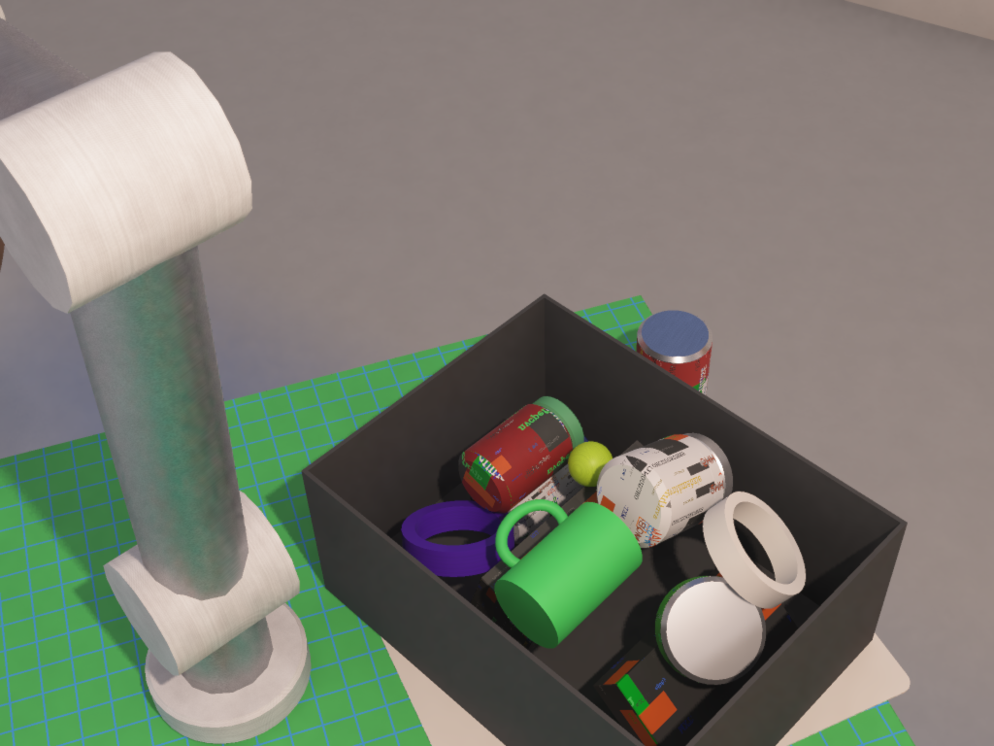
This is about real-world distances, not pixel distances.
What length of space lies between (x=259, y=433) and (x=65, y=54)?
2.247 metres

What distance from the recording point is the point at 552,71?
322.5cm

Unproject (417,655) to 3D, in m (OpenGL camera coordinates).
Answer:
(-0.069, -0.246, -1.193)

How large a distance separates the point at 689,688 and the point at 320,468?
14.10 inches

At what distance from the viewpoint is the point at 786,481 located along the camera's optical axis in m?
1.177

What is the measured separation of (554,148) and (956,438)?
110.4cm

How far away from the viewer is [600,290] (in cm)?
268.9

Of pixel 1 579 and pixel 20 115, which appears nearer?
pixel 20 115

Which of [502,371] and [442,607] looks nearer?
[442,607]

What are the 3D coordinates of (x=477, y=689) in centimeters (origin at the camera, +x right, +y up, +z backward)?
(-1.7, -26.2, -113.4)

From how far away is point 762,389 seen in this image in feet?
8.173

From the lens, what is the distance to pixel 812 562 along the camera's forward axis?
121.4 centimetres

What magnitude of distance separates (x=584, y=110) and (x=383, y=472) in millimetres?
2015

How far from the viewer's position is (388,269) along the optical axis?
2.752 meters

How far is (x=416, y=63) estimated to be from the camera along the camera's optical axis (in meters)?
3.265

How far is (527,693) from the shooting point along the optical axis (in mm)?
1060
